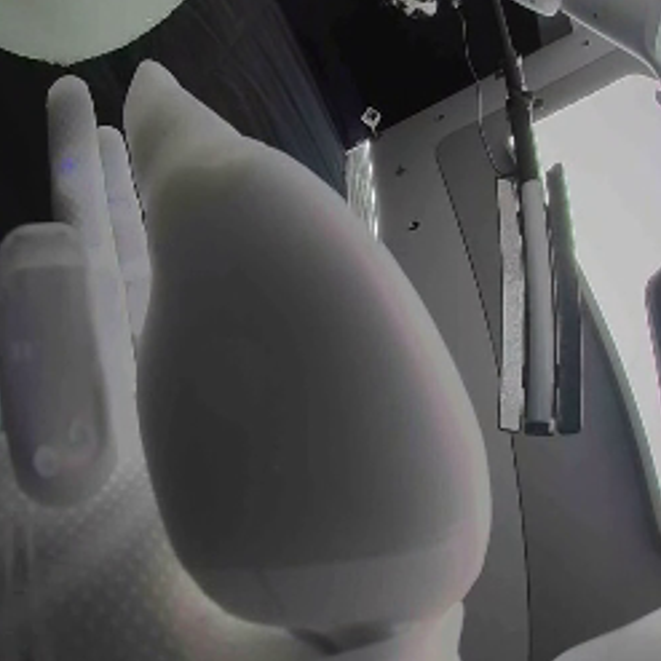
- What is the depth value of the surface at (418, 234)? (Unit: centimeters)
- That's 222 centimeters.
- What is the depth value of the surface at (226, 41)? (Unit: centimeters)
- That's 134 centimeters.
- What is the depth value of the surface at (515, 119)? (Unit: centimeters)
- That's 64 centimeters.
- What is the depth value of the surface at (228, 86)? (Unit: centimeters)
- That's 129 centimeters.
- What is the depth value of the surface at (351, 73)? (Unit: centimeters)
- That's 266 centimeters.
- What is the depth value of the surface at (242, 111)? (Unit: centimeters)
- That's 137 centimeters.
